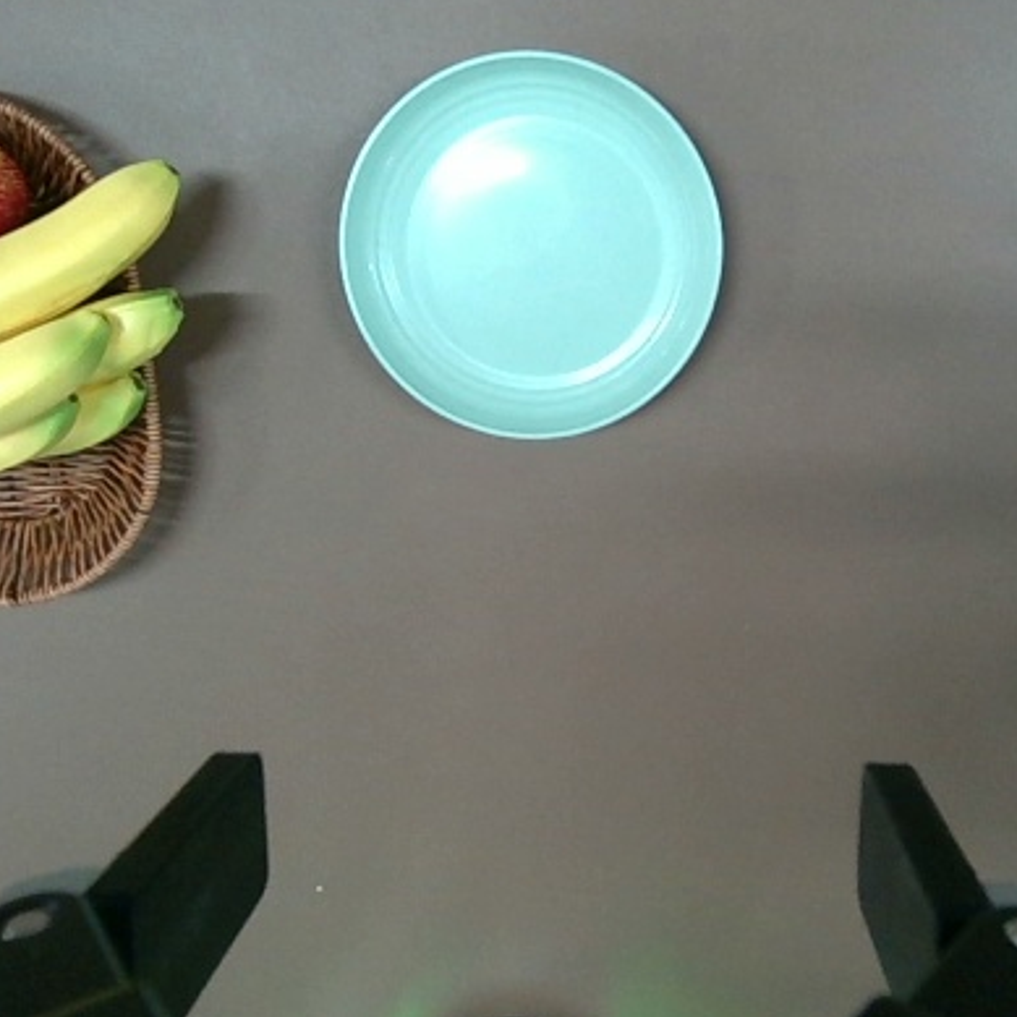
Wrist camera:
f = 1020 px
What is the camera-frame offset (left/right, up/down, forward/back) of the brown wicker basket near (30, 532) relative to the plate near (529, 210)? [cm]
Answer: left: 29.0, down: 17.4 and forward: 3.7
Estimate the width of the plate near (529, 210): is it below 10 cm?
Answer: nope
